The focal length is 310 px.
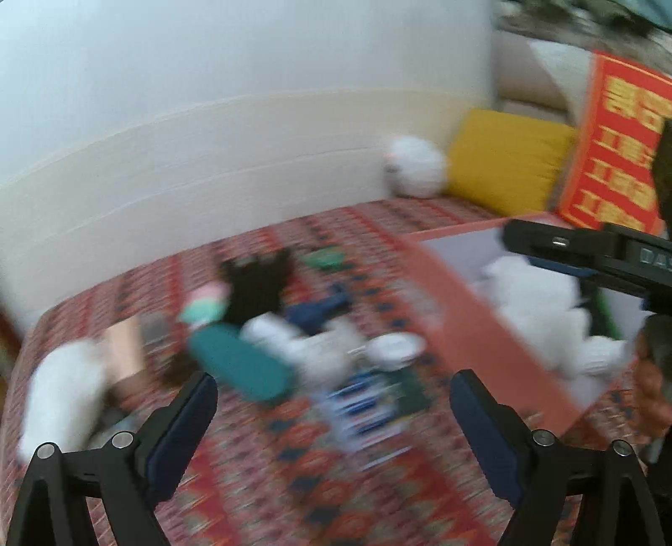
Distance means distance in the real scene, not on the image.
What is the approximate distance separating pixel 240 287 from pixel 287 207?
359mm

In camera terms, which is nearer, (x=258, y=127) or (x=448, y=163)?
(x=258, y=127)

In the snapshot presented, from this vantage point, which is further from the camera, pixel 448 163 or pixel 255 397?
pixel 448 163

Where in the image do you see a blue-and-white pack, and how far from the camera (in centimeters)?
(366,412), 33.6 centimeters

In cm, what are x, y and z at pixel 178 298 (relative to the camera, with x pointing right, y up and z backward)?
(-28.6, -3.0, -51.0)

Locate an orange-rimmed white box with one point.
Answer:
(475, 336)

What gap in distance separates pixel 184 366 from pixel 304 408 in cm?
17.8

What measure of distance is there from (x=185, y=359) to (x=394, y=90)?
807 millimetres

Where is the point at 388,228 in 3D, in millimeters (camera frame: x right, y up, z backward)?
(113, 118, -682)

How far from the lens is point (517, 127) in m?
0.72

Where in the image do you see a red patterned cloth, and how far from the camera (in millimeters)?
[294, 462], 288 millimeters

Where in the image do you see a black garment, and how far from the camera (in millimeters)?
[256, 282], 488 millimeters

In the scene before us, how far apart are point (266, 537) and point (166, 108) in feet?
2.47

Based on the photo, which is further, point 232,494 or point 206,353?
point 206,353

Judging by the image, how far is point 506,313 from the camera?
1.273 ft

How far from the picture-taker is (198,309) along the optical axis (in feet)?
1.53

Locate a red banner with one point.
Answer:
(618, 143)

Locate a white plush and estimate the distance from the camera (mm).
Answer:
[542, 303], 367 mm

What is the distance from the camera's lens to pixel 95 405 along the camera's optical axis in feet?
0.90

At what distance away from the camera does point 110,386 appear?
307 mm

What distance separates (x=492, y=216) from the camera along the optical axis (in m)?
0.75

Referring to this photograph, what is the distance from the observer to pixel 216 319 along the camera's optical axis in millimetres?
435

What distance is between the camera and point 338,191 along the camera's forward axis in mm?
815
